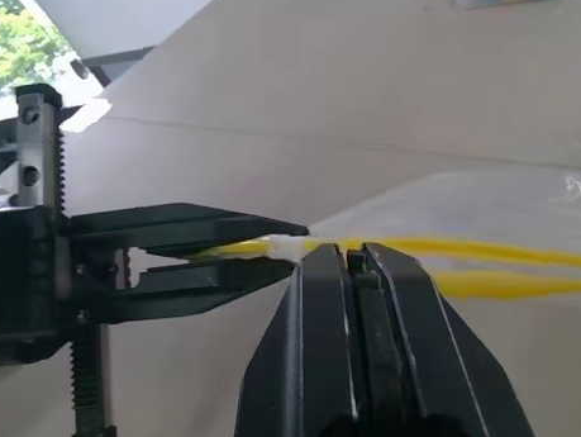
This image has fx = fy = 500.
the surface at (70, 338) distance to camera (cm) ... 16.6
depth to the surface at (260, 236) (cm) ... 15.5
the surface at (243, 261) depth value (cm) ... 15.5
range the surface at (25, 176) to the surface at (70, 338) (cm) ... 5.5
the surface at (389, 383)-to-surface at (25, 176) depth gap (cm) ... 9.4
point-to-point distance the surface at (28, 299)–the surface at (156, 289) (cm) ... 3.6
